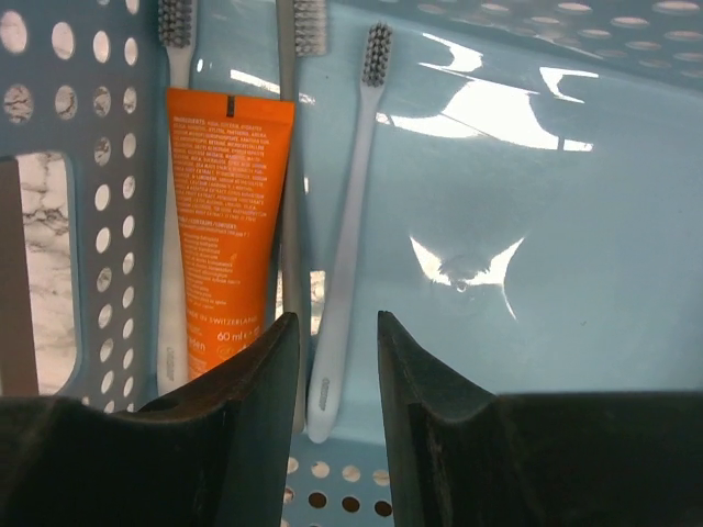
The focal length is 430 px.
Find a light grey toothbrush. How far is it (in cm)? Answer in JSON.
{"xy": [333, 339], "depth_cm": 19.5}
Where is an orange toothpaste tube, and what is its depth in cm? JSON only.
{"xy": [231, 142], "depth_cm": 15.2}
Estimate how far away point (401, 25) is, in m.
0.151
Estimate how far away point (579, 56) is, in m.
0.149
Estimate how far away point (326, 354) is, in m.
0.197
